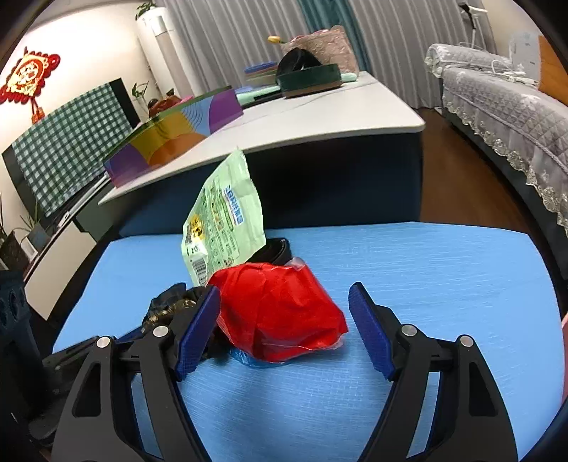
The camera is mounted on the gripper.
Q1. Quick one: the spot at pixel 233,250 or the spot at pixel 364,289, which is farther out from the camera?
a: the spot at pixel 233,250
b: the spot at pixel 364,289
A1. a

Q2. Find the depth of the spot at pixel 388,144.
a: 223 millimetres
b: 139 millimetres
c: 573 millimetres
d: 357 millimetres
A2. b

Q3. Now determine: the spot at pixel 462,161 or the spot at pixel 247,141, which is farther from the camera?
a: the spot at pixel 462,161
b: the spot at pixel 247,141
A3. a

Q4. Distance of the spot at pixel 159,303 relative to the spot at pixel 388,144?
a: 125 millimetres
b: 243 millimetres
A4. b

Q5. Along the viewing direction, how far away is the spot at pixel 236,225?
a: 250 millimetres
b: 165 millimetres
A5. b

